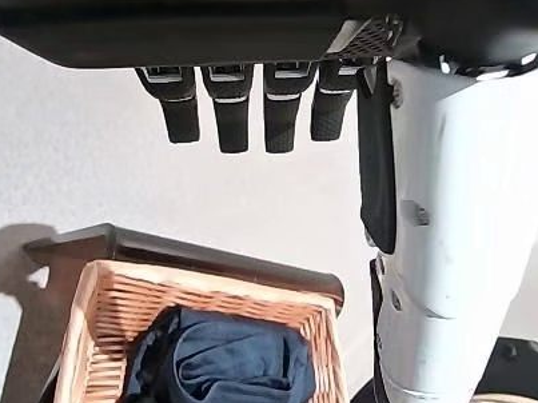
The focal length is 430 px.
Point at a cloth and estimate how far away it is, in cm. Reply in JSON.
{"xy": [230, 374], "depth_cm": 28.8}
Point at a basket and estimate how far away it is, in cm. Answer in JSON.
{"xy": [119, 298], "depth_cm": 29.2}
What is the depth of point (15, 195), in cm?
56.7
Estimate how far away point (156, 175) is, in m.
0.713
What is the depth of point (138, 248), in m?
0.314
